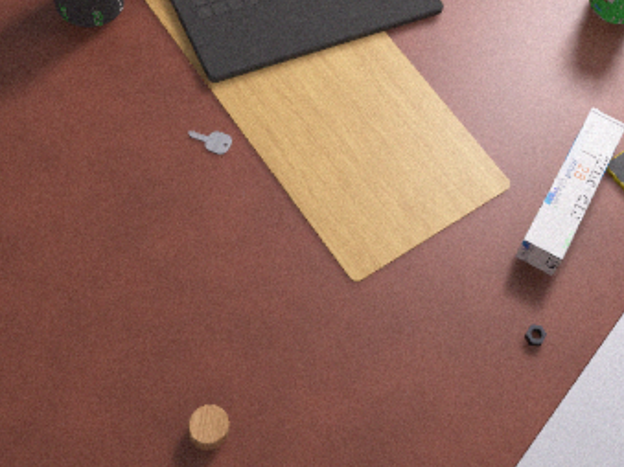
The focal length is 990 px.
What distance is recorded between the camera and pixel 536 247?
3.362ft

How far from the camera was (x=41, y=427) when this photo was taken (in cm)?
96.3

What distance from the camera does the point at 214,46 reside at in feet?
3.75

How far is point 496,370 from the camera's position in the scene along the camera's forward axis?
1006 millimetres

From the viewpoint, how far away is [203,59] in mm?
1134

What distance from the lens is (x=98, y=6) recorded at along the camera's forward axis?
1.13m
